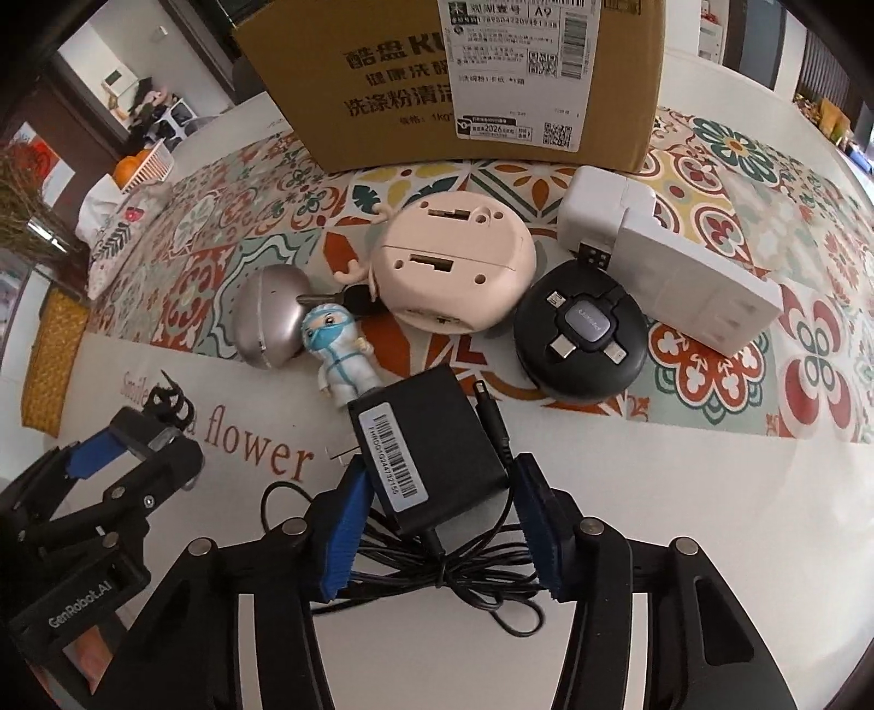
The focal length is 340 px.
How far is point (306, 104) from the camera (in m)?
0.15
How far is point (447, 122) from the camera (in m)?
0.16
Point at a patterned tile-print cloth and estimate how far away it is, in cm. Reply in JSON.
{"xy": [262, 205], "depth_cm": 23.9}
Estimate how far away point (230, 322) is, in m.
0.20
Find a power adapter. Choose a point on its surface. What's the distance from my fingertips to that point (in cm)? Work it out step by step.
Where the fingertips would meet: at (444, 468), depth ≈ 12.9 cm
Power adapter: at (432, 459), depth ≈ 10.8 cm
Ahead = object depth − fingertip depth = 10.8 − 12.9 = -2.1 cm
Right of the fingertips ≈ -0.4 cm
Down from the fingertips ≈ -0.9 cm
Total distance = √(ahead² + right² + down²) = √((-2.1)² + (-0.4)² + (-0.9)²) = 2.3 cm
